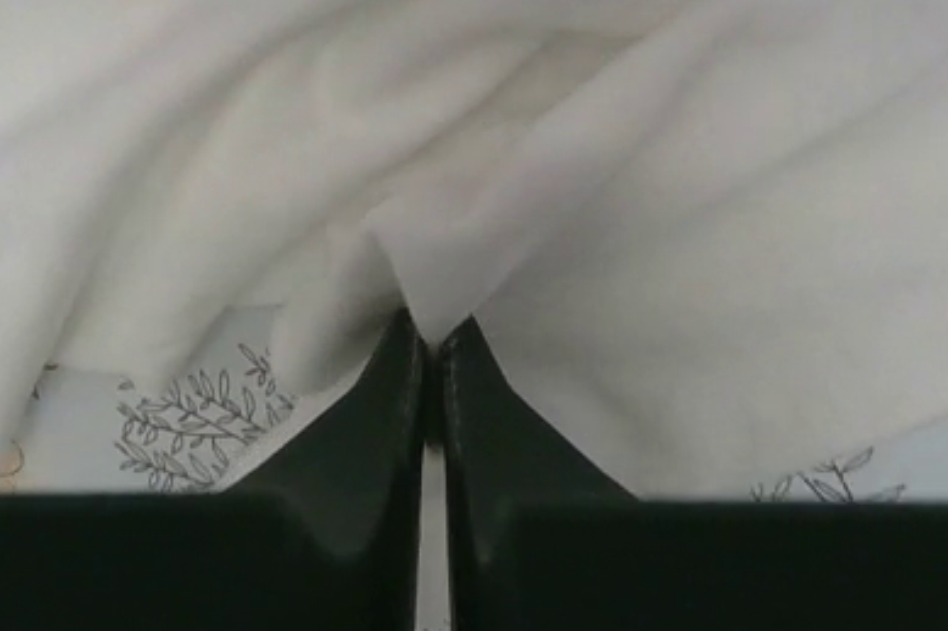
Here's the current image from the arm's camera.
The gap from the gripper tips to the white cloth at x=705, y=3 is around 7 cm.
